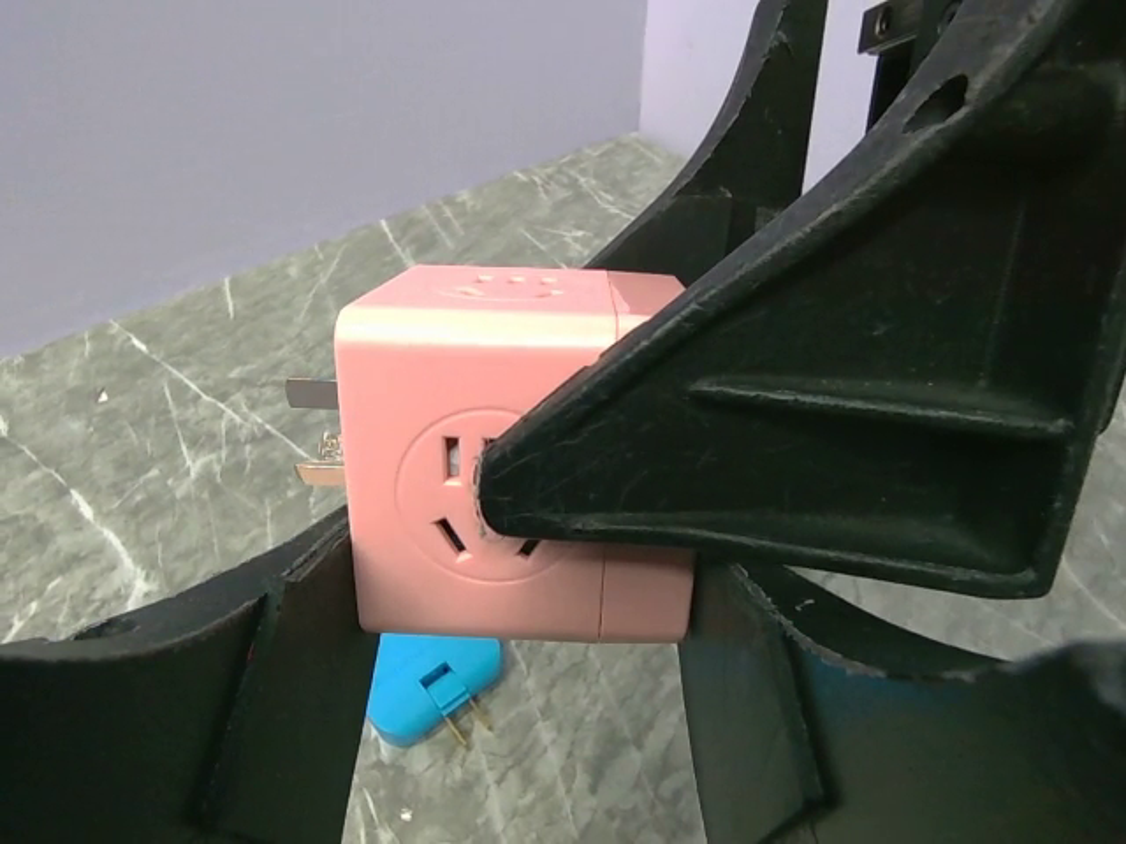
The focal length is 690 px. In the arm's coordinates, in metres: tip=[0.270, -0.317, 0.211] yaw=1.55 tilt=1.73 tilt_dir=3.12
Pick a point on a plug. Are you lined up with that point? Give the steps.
Plug: at (451, 350)
Going straight down, the gripper lands at: (533, 508)
Offset right in the image ≈ -0.011 m
Offset up in the image ≈ -0.016 m (measured parallel to the ground, though from here the point appears above the landing spot)
Image right, in the arm's axes = (cos(yaw), sin(yaw)) = (cos(1.55), sin(1.55)) = (0.021, 1.000)
Image up, in the arm's axes = (-sin(yaw), cos(yaw)) = (-1.000, 0.021)
Move = offset right · image right + offset up · image up = -0.011 · (0.021, 1.000) + (-0.016) · (-1.000, 0.021) = (0.016, -0.011) m
Target = tip + move = (0.270, -0.317) + (0.016, -0.011) = (0.286, -0.328) m
Length of the move = √(0.016² + (-0.011)²) = 0.019 m
Lined up (within 0.02 m)? 0.019 < 0.02, so yes
